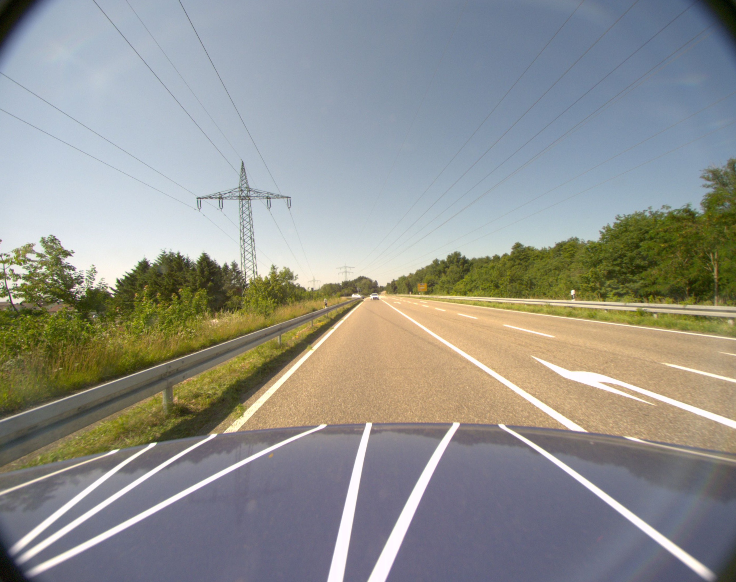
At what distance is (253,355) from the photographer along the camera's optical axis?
228 inches

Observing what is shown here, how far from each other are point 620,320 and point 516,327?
3.90 m

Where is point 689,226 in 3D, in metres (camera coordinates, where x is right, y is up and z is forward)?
(17.37, 3.64, 14.03)

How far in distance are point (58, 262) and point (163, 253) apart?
56839 mm

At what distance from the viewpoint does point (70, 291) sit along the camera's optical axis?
1214 centimetres

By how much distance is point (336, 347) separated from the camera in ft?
25.8

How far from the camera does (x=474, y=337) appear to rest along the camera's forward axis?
30.5 feet

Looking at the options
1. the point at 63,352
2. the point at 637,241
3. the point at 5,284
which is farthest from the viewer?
the point at 637,241

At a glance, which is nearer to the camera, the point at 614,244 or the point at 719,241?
the point at 719,241

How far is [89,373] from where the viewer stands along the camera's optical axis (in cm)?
549

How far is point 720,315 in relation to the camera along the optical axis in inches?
304

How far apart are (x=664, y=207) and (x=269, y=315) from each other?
27.4m

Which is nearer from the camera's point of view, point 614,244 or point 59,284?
point 59,284

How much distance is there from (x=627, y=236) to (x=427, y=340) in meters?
20.5

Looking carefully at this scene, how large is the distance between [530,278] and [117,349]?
70.4 meters

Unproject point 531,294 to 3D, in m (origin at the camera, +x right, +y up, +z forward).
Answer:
(28.97, -0.14, 46.28)

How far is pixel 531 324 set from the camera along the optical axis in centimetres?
1184

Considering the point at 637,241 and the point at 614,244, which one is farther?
the point at 614,244

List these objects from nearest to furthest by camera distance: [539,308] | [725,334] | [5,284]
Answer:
1. [725,334]
2. [5,284]
3. [539,308]

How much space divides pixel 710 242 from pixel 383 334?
17255mm

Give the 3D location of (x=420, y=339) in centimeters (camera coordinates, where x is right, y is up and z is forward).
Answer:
(181, -160, 912)

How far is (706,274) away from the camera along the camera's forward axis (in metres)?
13.5

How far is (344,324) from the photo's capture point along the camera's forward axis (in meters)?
13.9
